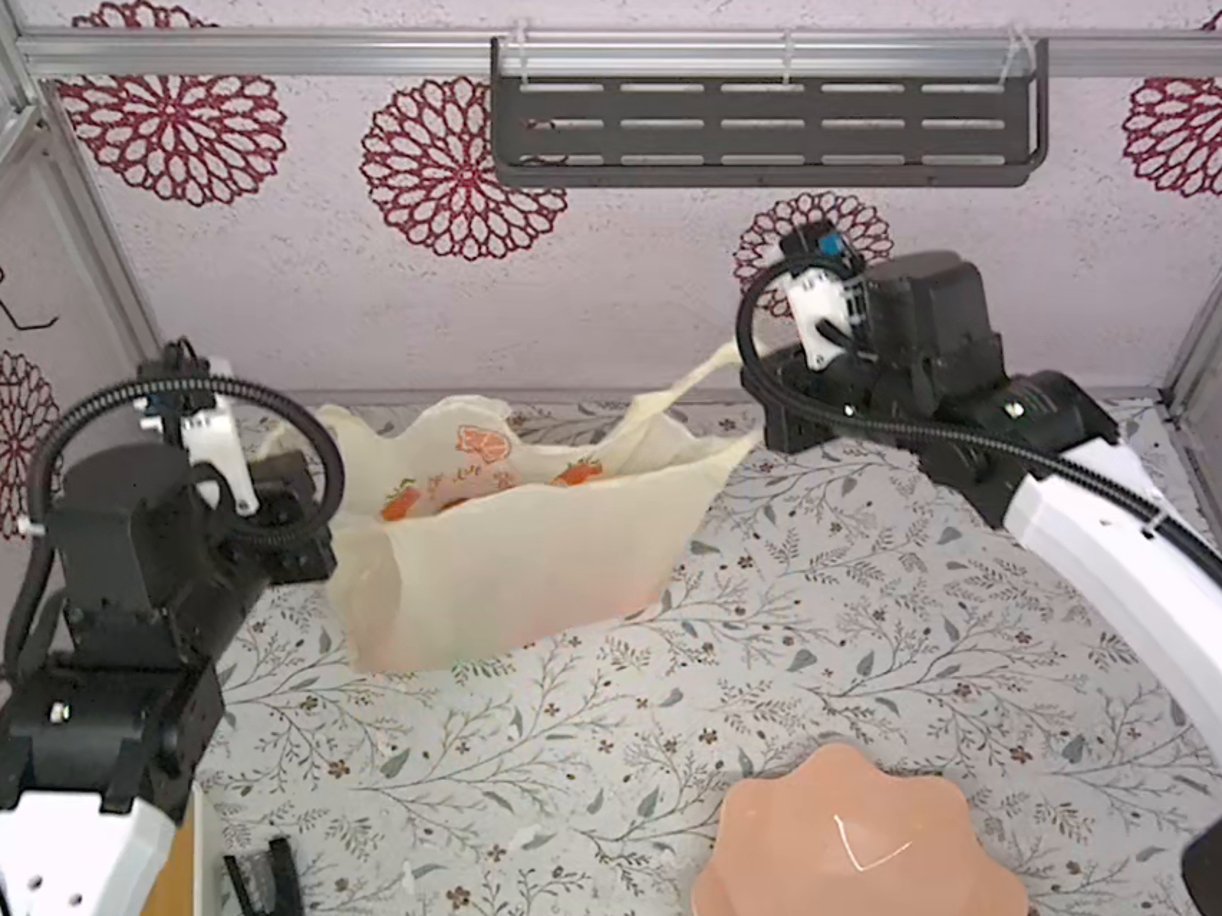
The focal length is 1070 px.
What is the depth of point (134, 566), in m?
0.484
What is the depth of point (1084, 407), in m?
0.580
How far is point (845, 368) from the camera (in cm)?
69.4
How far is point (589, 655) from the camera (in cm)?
102.5
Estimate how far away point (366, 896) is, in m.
0.878
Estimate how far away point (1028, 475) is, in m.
0.552
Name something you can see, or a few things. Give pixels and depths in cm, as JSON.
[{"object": "pink scalloped bowl", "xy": [835, 875], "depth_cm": 89.1}]
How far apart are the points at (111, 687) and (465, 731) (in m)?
0.513
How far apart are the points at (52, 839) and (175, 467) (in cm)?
17.1
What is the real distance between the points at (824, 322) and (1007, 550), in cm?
51.5
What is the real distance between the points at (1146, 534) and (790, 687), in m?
0.512
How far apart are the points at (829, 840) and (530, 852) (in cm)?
25.1
